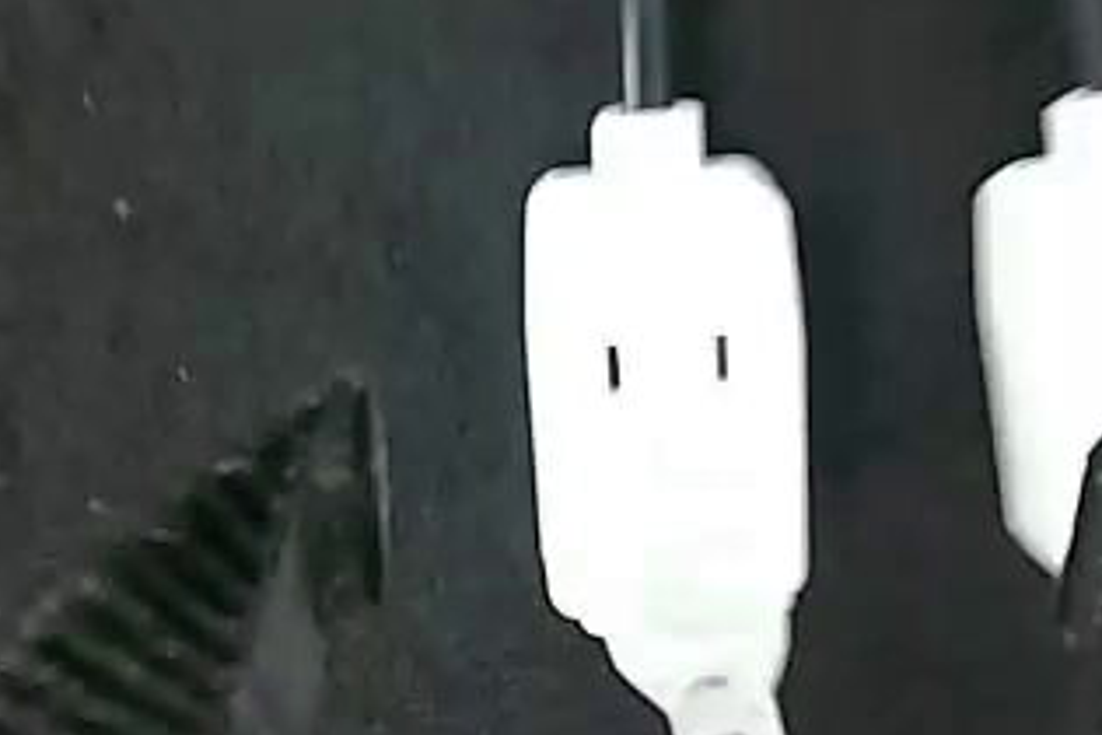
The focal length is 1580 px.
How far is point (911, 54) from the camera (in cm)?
18.1
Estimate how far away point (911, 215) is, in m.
0.186
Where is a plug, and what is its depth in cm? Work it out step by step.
Pixel: (659, 250)
Edge pixels: (538, 480), (807, 470)
Apparent size = sqrt((807 - 538)^2 + (480 - 470)^2) = 269 px
Actual size ≈ 2.9 cm
Depth = focal length * actual size / apparent size = 1580 * 2.9 / 269 = 17.0 cm
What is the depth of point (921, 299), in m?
0.188
